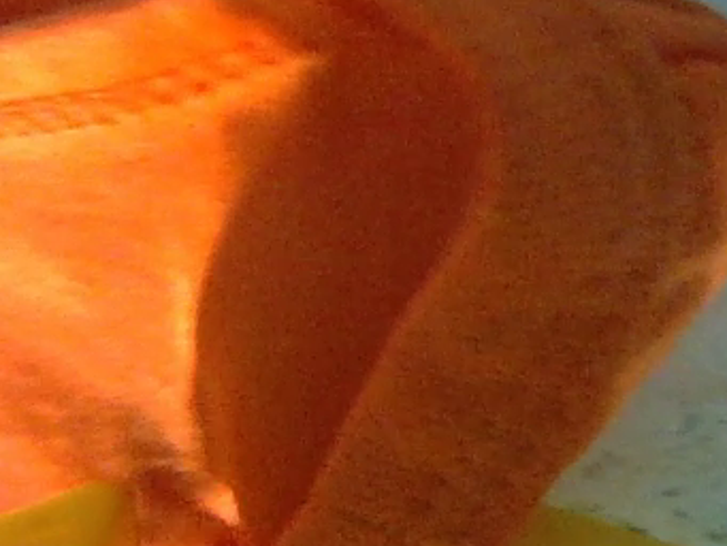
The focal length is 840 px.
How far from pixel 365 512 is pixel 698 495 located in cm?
3.3

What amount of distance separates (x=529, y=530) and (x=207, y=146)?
46 millimetres

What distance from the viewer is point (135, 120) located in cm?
7.5

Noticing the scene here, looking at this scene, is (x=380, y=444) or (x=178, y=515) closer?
(x=380, y=444)

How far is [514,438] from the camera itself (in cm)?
7.0

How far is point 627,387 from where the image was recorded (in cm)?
6.9

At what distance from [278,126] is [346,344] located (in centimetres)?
2.1

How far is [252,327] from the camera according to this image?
8.2 centimetres

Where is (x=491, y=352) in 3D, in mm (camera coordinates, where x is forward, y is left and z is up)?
(67, -10, -6)

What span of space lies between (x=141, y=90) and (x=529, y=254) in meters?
0.04

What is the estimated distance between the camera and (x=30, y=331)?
0.298ft

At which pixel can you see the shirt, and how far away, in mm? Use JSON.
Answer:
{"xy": [9, 229], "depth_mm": 85}

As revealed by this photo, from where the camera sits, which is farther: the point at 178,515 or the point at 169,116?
the point at 178,515

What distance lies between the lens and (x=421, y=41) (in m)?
0.06

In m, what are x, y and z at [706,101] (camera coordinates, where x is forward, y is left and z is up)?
(0.061, -0.024, 0.012)

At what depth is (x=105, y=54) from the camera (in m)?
0.07

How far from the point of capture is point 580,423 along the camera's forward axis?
0.07 metres
